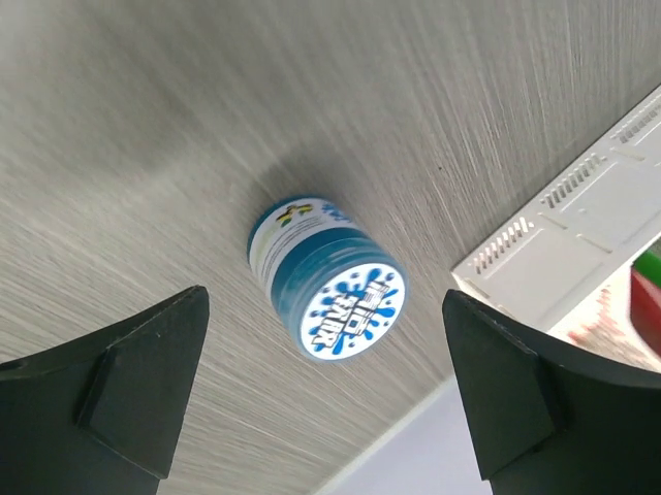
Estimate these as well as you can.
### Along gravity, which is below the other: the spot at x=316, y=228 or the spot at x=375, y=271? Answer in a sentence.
It's the spot at x=316, y=228.

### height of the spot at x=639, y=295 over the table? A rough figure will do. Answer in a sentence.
It's 10 cm up.

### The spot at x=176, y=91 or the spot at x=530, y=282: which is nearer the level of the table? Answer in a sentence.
The spot at x=176, y=91 is lower.

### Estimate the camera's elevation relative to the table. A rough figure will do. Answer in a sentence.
The camera is at 19 cm.

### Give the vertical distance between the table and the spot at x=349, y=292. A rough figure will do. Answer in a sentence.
Its height is 7 cm.

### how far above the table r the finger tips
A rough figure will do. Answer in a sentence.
The tips are 9 cm up.

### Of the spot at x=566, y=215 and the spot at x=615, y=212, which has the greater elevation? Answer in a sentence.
The spot at x=615, y=212 is higher.

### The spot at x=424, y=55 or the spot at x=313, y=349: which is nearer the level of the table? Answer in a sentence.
The spot at x=424, y=55 is lower.

